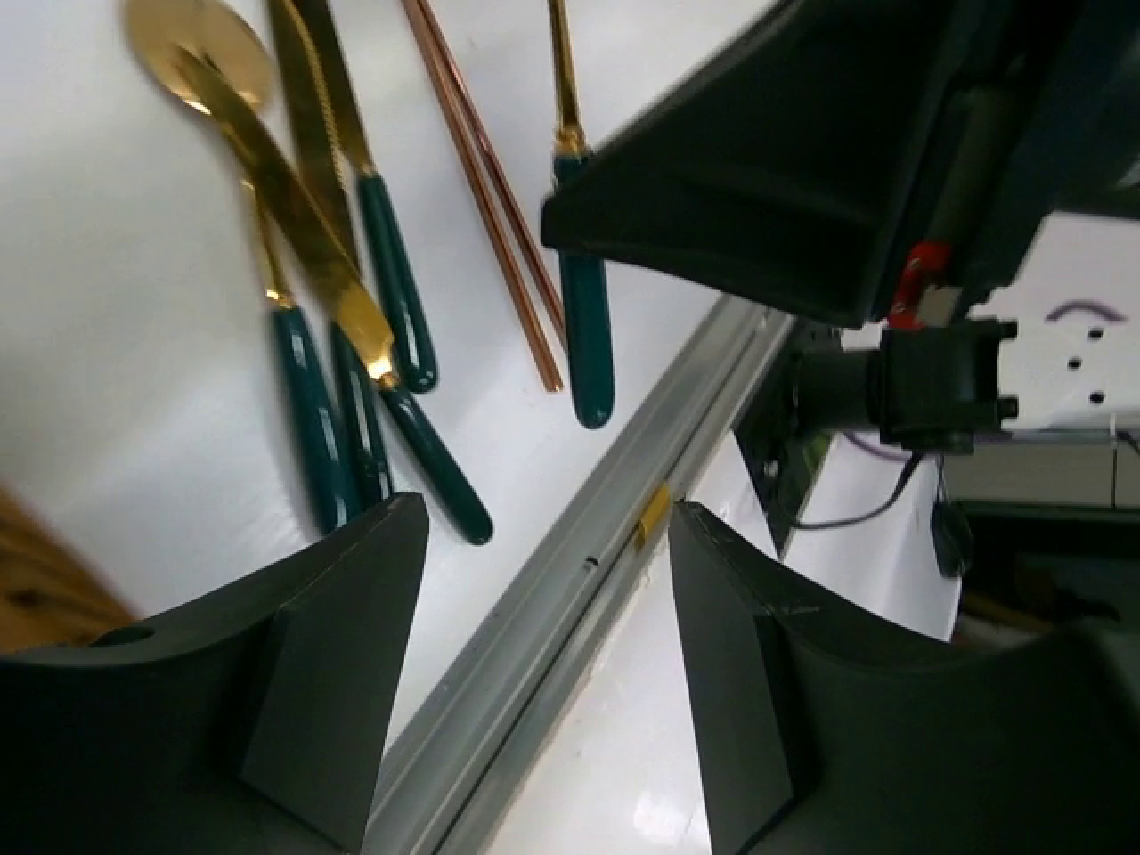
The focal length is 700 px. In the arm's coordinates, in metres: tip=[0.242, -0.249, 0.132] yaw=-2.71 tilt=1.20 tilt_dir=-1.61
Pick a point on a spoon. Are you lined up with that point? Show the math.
Spoon: pixel (164, 27)
Spot straight below the gripper: (270, 506)
Offset right in the picture ≈ -0.044 m
Offset up in the picture ≈ 0.139 m
Picture right, in the arm's axes = (cos(yaw), sin(yaw)) = (cos(-2.71), sin(-2.71)) = (-0.908, -0.418)
Picture up, in the arm's axes = (-sin(yaw), cos(yaw)) = (0.418, -0.908)
Move = offset right × picture right + offset up × picture up = -0.044 × (-0.908, -0.418) + 0.139 × (0.418, -0.908) = (0.098, -0.108) m
New position = tip + move = (0.242, -0.249) + (0.098, -0.108) = (0.340, -0.357) m
Length of the move = √(0.098² + (-0.108)²) = 0.146 m
Lined up (within 0.02 m)? 0.146 ≥ 0.02, so no
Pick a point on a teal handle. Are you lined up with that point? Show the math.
Teal handle: pixel (414, 351)
Spot straight below the gripper: (270, 506)
Offset right in the picture ≈ 0.046 m
Offset up in the picture ≈ 0.058 m
Picture right, in the arm's axes = (cos(yaw), sin(yaw)) = (cos(-2.71), sin(-2.71)) = (-0.908, -0.418)
Picture up, in the arm's axes = (-sin(yaw), cos(yaw)) = (0.418, -0.908)
Move = offset right × picture right + offset up × picture up = 0.046 × (-0.908, -0.418) + 0.058 × (0.418, -0.908) = (-0.018, -0.072) m
New position = tip + move = (0.242, -0.249) + (-0.018, -0.072) = (0.224, -0.321) m
Length of the move = √((-0.018)² + (-0.072)²) = 0.074 m
Lined up (within 0.02 m)? 0.074 ≥ 0.02, so no
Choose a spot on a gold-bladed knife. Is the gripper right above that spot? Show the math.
Gold-bladed knife: pixel (330, 271)
Spot straight below the gripper: (270, 506)
Offset right in the picture ≈ 0.010 m
Offset up in the picture ≈ 0.078 m
Picture right, in the arm's axes = (cos(yaw), sin(yaw)) = (cos(-2.71), sin(-2.71)) = (-0.908, -0.418)
Picture up, in the arm's axes = (-sin(yaw), cos(yaw)) = (0.418, -0.908)
Move = offset right × picture right + offset up × picture up = 0.010 × (-0.908, -0.418) + 0.078 × (0.418, -0.908) = (0.024, -0.075) m
New position = tip + move = (0.242, -0.249) + (0.024, -0.075) = (0.266, -0.324) m
Length of the move = √(0.024² + (-0.075)²) = 0.079 m
Lined up (within 0.02 m)? 0.079 ≥ 0.02, so no
